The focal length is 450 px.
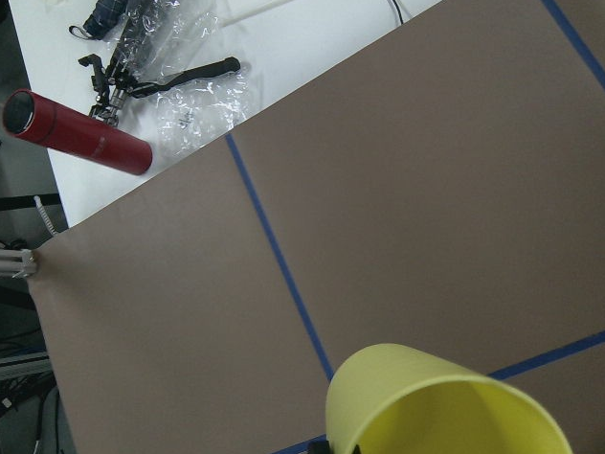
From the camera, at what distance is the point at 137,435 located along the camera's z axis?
59.1 centimetres

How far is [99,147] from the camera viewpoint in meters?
0.653

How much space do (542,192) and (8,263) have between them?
27.48 inches

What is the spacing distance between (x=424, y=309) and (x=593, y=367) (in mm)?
163

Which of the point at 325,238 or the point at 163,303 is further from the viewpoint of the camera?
the point at 163,303

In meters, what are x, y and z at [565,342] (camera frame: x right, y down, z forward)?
(0.257, 0.113, 0.433)

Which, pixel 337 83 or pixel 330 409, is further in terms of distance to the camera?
pixel 337 83

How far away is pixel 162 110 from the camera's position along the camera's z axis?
748mm

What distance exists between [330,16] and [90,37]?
0.471 meters

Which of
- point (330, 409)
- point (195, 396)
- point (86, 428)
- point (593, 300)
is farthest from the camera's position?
point (86, 428)

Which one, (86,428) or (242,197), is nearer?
(242,197)

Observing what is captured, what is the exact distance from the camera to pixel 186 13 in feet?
2.470

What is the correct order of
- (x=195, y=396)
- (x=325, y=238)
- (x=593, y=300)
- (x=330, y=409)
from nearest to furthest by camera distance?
(x=330, y=409)
(x=593, y=300)
(x=325, y=238)
(x=195, y=396)

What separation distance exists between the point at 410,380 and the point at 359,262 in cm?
35.1

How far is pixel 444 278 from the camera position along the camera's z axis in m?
0.479

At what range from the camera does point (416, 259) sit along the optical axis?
491 millimetres

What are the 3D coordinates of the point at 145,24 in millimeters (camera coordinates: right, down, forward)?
(-263, -339, 745)

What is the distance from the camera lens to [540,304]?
0.444 metres

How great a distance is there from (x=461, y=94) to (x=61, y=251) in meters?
0.597

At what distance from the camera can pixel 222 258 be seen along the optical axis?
57.6cm

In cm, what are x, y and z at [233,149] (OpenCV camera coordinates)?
(-9.1, -10.2, 58.8)

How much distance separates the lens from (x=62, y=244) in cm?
67.1

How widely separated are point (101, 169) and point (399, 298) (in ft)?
1.918
